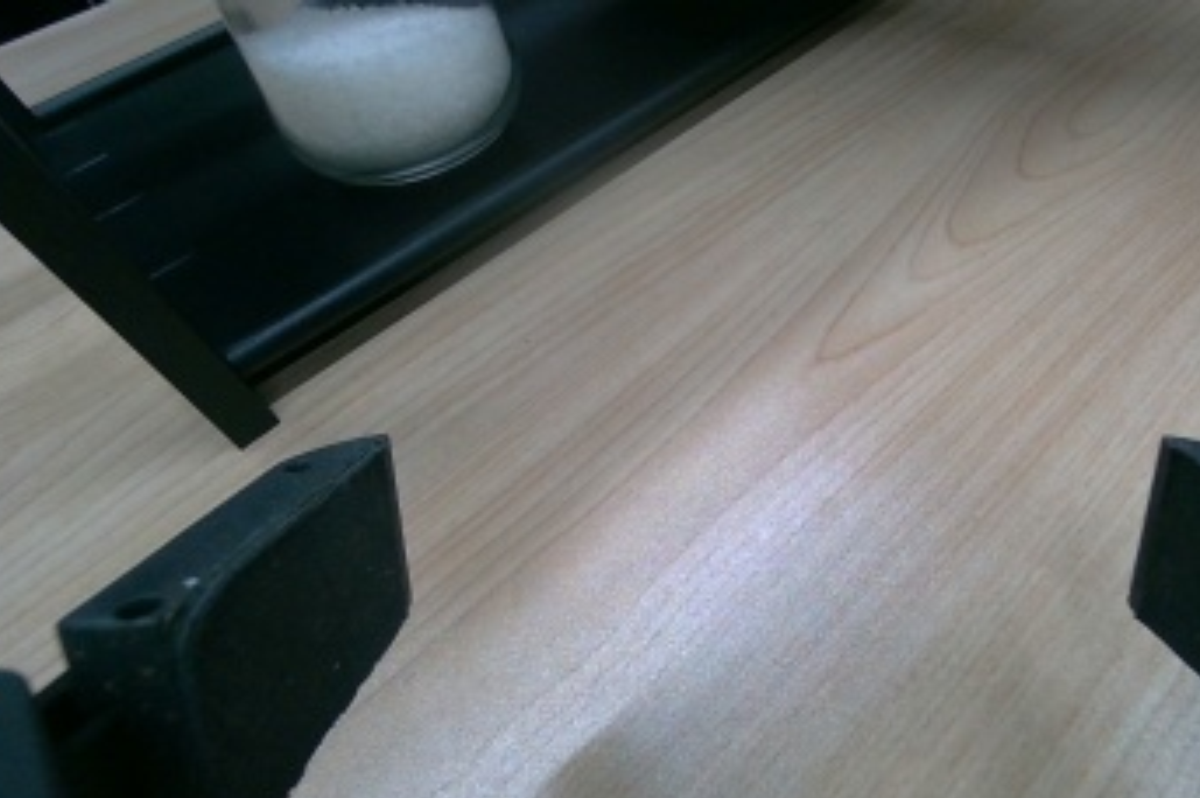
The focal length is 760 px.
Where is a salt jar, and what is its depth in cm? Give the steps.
Pixel: (383, 75)
Endpoints: (264, 92), (516, 92)
Apparent size = 516 − 264 = 252 px
True size ≈ 6.2 cm
Distance from the camera = focal length × true size ÷ apparent size = 760 × 6.2 ÷ 252 = 18.7 cm
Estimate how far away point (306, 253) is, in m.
0.190
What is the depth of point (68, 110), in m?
0.265
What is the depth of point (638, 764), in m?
0.111
